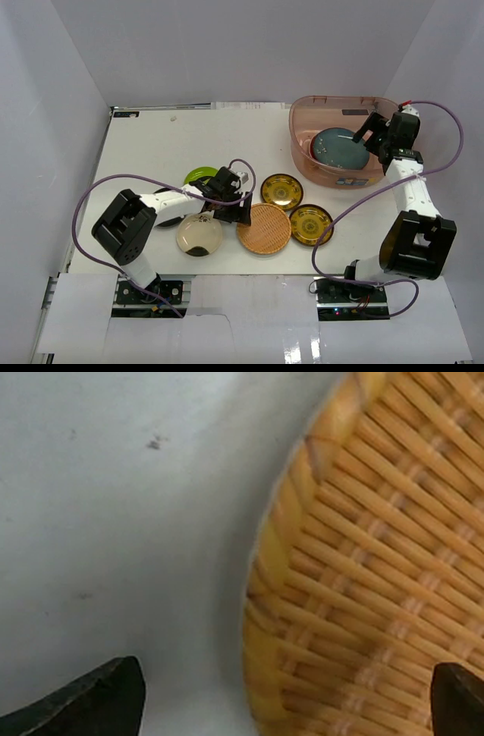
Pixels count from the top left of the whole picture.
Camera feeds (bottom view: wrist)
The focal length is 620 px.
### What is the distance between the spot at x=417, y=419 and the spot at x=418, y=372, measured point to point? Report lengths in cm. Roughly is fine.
1 centimetre.

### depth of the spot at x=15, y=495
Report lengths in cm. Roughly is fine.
13 centimetres.

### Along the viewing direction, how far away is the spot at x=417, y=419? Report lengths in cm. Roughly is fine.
13 centimetres.

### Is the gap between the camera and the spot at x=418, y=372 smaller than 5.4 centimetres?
Nope.

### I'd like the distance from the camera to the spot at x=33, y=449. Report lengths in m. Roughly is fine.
0.13 metres.

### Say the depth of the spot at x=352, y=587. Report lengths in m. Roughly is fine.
0.15 metres.

